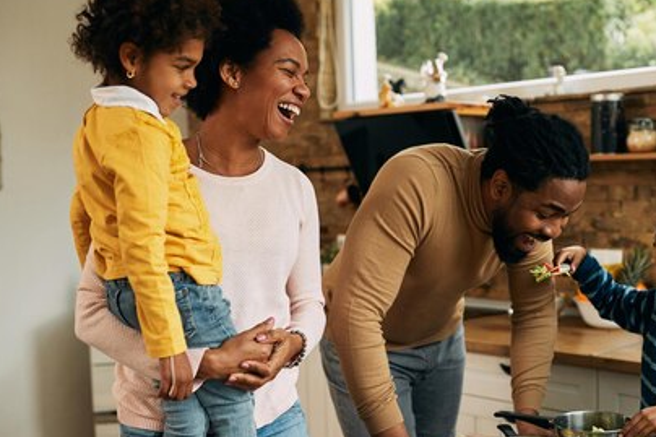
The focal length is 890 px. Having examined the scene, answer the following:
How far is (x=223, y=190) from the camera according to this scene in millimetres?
1711

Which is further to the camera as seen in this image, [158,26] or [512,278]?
[512,278]

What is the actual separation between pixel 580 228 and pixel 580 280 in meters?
1.14

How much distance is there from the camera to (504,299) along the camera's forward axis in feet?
11.7

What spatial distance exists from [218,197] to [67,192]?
2825 millimetres

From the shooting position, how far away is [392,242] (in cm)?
179

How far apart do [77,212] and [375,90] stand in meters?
2.60

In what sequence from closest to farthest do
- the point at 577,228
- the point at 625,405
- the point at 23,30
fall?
the point at 625,405 → the point at 577,228 → the point at 23,30

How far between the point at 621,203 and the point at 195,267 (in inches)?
80.2

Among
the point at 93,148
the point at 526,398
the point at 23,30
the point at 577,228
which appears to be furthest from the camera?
the point at 23,30

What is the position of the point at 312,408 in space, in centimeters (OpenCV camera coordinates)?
(-6, 76, 358)

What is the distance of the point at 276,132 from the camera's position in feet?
5.71

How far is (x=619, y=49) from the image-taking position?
3300mm

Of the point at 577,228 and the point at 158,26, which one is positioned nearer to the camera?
the point at 158,26

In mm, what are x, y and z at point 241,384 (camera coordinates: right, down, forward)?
(-156, 299, 1615)

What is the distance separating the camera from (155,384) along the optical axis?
1630 millimetres

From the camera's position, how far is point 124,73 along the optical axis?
1.67 meters

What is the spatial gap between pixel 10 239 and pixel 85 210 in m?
2.56

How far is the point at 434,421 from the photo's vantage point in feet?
7.53

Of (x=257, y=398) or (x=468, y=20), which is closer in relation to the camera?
(x=257, y=398)

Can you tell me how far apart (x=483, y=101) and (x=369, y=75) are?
0.75 m

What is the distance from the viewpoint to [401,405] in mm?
2133

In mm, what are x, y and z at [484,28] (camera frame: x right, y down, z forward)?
(656, -794, 3750)
